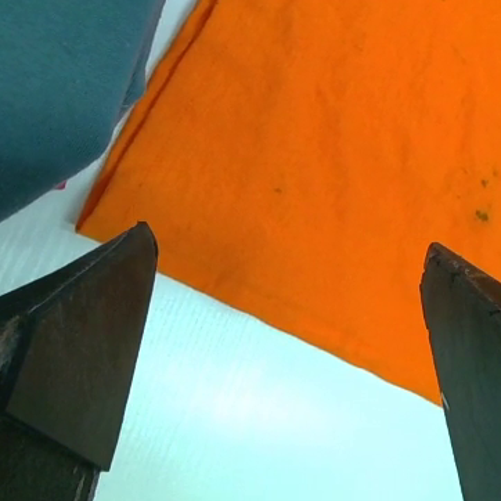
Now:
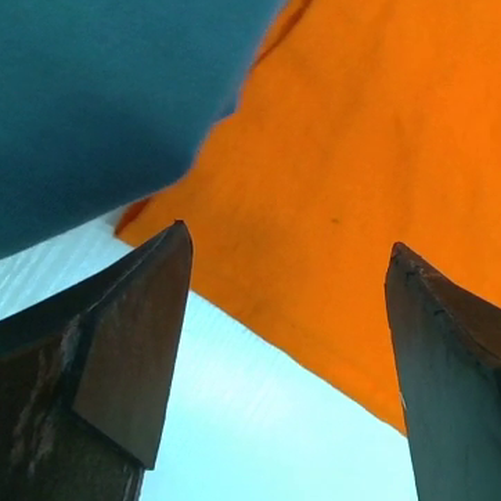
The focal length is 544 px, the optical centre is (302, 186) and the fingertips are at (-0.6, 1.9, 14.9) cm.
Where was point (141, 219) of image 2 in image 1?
[98, 213]
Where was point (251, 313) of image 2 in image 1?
[215, 284]
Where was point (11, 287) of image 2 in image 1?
out of view
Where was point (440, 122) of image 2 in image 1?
[360, 88]
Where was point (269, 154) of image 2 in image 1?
[204, 139]
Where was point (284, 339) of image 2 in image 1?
[250, 304]
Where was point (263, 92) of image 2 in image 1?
[189, 84]
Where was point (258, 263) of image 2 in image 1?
[213, 238]
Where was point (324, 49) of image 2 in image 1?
[238, 38]
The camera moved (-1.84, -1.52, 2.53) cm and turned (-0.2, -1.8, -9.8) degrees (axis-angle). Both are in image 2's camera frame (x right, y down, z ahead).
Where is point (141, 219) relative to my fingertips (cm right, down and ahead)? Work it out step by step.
In image 1: (98, 213)
Lens distortion: small
With the camera's turn undone = (98, 213) rotated by (0.2, 1.8, 9.8) degrees = (116, 178)
Disparity in y = 178 − 219 = -41 px
Pixels from centre = 178 − 186 = -8 px
Depth = (focal length × move down − pixels from centre × move ahead) / disparity = (544 × (-1.52) − (-8) × 2.53) / (-41) = (-826.88 − (-20.24)) / (-41) = -806.64 / (-41) = 19.7 cm
Right of the camera = (x − centre x) × depth / focal length = (141 − 302) × 19.7 / 544 = -5.8 cm
Down from the camera = (y − centre y) × depth / focal length = (219 − 186) × 19.7 / 544 = 1.2 cm
Offset = (right, down, depth) − fingertips = (-5.8, 1.2, 19.7) − (-0.6, 1.9, 14.9) = (-5.2, -0.7, 4.8) cm
Between the fingers? no
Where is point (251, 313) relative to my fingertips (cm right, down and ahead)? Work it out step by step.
In image 1: (215, 284)
Lens distortion: small
With the camera's turn undone = (215, 284) rotated by (0.2, 1.8, 9.8) degrees = (217, 267)
Disparity in y = 267 − 313 = -46 px
Pixels from centre = 267 − 186 = 81 px
Depth = (focal length × move down − pixels from centre × move ahead) / disparity = (544 × (-1.52) − 81 × 2.53) / (-46) = (-826.88 − 204.93) / (-46) = -1031.81 / (-46) = 22.4 cm
Right of the camera = (x − centre x) × depth / focal length = (251 − 302) × 22.4 / 544 = -2.1 cm
Down from the camera = (y − centre y) × depth / focal length = (313 − 186) × 22.4 / 544 = 5.2 cm
Offset = (right, down, depth) − fingertips = (-2.1, 5.2, 22.4) − (-0.6, 1.9, 14.9) = (-1.5, 3.3, 7.5) cm
Between the fingers? no
